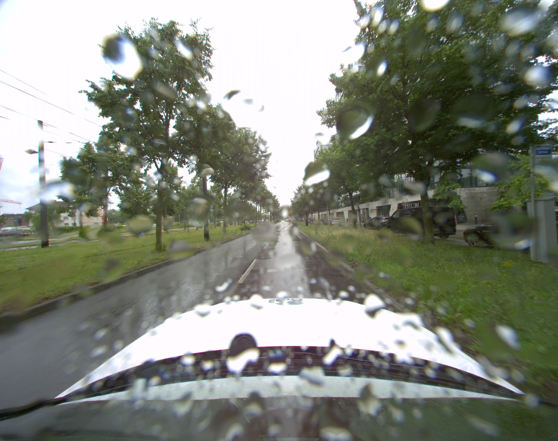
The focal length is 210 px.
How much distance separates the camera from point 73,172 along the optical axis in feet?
54.8

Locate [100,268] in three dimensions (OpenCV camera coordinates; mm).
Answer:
(-5590, 1503, 6410)

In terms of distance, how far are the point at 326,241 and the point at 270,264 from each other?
194 inches

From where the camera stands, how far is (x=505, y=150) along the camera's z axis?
6846 mm

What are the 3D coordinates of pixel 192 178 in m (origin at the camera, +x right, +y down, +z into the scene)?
(-17.44, -7.65, 40.08)

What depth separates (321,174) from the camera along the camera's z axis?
17299 mm

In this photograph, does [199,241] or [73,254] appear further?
[199,241]

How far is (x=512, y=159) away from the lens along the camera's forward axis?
5974mm

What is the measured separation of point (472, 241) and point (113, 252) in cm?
1723

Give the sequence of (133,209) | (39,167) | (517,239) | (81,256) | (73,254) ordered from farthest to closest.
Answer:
(133,209)
(39,167)
(73,254)
(81,256)
(517,239)

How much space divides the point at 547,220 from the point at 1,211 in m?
37.7

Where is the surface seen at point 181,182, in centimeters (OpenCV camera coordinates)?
(-1475, -523, 3026)

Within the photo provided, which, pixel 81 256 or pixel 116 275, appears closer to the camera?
pixel 116 275

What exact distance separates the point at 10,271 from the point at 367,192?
14.9 meters

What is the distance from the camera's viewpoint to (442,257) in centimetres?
639

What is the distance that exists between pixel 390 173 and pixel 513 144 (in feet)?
16.2

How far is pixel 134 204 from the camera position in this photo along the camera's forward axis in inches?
1613

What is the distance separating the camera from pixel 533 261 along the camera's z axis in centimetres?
551

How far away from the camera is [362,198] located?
1231cm

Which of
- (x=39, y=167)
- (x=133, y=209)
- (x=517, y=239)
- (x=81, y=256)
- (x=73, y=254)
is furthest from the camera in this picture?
(x=133, y=209)

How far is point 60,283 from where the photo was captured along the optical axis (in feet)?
15.8

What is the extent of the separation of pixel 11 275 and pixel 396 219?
18379 mm

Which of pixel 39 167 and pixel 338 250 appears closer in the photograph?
pixel 338 250
